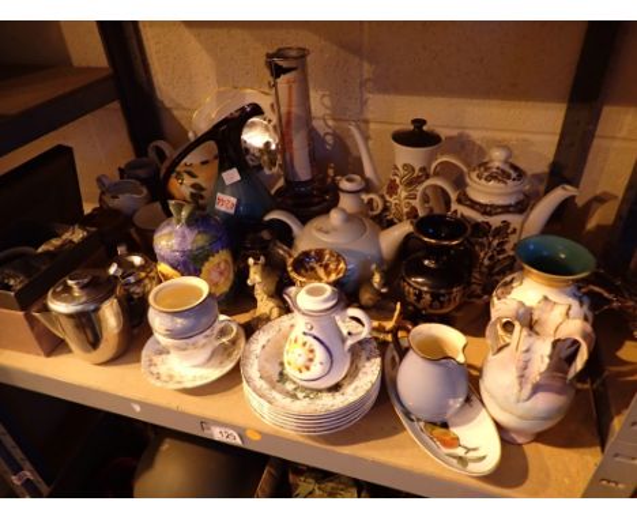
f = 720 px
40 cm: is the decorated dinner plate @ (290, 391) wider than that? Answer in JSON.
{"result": false}
